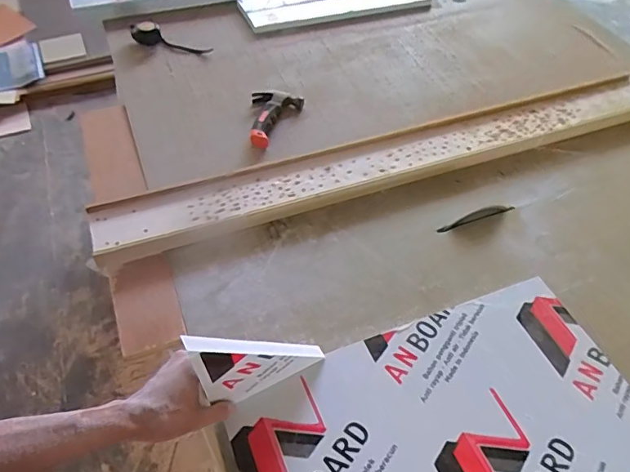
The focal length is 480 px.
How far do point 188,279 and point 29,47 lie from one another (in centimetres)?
202.2

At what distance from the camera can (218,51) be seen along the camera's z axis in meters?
1.073

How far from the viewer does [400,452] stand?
556 millimetres

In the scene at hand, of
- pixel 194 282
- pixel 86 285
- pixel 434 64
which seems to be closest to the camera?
pixel 194 282

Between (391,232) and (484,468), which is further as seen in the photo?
(391,232)

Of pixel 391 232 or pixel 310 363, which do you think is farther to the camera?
pixel 391 232

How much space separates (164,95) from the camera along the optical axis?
41.29 inches

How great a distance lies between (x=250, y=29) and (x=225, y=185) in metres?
0.478

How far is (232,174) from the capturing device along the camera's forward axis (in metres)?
0.842

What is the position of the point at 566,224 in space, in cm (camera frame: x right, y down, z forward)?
(42.9, -1.9, 81.9)

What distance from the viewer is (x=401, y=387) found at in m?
0.607

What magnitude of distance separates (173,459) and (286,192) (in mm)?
879

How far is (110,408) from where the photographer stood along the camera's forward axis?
49.2cm

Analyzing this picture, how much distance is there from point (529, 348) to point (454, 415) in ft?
0.481

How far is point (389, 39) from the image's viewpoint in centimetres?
110.8

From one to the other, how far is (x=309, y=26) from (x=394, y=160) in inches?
18.38

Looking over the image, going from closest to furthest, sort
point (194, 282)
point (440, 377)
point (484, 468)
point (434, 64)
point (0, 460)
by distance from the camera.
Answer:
point (0, 460), point (484, 468), point (440, 377), point (194, 282), point (434, 64)

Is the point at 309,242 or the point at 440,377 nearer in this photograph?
the point at 440,377

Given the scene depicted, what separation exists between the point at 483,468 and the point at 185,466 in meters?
0.960

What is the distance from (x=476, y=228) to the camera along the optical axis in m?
0.809

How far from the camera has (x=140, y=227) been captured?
2.517 feet

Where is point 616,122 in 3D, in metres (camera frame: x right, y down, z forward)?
(0.601, -0.225, 0.962)

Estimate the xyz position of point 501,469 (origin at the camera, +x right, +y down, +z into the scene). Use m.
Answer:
(0.215, 0.271, 0.549)
